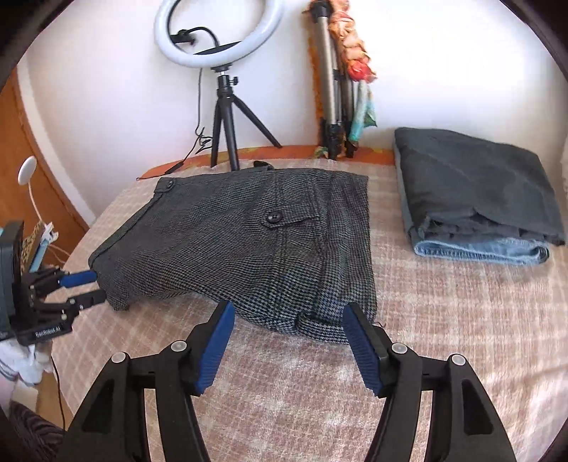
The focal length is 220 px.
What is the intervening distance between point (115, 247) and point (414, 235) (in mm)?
420

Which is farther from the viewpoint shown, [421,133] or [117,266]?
[421,133]

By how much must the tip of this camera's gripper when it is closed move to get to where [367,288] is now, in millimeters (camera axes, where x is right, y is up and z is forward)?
(62, 4, 32)

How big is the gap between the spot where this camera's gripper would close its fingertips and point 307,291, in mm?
32

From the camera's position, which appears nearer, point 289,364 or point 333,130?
point 289,364

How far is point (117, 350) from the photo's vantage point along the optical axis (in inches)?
7.24

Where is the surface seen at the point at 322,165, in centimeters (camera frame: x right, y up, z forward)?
(6.1, 13.7, 35.2)

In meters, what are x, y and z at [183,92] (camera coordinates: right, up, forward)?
(-0.259, 0.382, 0.402)

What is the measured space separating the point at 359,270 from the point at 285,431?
14.6cm

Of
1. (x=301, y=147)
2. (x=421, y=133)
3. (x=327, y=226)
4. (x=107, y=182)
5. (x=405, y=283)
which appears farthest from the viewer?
(x=107, y=182)

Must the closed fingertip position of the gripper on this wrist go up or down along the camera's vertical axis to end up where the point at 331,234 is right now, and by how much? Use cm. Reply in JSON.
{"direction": "up", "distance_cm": 4.8}

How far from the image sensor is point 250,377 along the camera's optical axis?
156mm

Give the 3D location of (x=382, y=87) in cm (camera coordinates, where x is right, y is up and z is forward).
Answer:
(17.2, 28.2, 28.9)

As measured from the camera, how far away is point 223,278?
193 mm

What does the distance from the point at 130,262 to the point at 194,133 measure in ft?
1.38

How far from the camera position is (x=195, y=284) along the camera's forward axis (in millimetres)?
198

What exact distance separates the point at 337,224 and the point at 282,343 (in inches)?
5.00

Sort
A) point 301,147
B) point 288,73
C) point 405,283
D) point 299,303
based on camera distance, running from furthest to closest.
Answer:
point 301,147 → point 288,73 → point 405,283 → point 299,303

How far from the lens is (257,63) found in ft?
1.05

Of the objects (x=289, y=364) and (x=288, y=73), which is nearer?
(x=289, y=364)

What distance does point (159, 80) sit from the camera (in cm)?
37.9

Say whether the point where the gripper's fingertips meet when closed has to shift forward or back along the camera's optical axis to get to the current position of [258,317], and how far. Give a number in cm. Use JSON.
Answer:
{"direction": "forward", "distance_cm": 2.9}

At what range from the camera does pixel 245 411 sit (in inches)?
5.38

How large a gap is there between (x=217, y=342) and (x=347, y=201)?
0.667 ft

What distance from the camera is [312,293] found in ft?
0.52

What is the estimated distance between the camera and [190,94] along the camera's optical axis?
405mm

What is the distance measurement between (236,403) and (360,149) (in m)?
0.45
